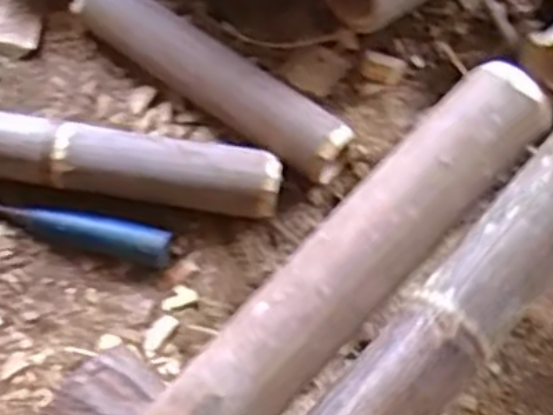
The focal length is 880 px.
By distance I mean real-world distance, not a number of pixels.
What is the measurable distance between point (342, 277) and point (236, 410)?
3.64 inches

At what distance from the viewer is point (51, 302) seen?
629 mm

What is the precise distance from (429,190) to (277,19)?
10.66 inches

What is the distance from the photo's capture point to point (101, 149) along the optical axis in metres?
0.62

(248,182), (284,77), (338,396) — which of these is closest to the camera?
(338,396)

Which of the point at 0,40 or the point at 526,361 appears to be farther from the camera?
the point at 0,40

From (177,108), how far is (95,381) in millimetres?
235

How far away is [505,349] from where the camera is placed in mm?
614

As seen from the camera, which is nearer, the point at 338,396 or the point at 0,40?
the point at 338,396

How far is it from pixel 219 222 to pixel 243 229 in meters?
0.02

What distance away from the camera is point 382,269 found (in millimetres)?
507

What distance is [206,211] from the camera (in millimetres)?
644

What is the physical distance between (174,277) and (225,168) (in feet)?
0.29

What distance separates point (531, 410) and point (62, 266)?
343mm

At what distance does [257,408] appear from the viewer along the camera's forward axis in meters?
0.49

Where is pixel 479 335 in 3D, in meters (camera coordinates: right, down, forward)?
(0.112, 0.071, 0.487)

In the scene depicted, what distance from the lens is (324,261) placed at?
0.50m

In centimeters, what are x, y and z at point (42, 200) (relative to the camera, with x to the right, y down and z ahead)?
(-16.8, -0.5, 63.8)

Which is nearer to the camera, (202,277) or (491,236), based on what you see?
(491,236)

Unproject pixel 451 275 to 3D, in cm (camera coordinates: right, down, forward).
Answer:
(9.9, 3.8, 49.8)

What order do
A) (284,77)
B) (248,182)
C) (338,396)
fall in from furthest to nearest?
(284,77)
(248,182)
(338,396)

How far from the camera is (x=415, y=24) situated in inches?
27.12

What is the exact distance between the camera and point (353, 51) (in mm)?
686
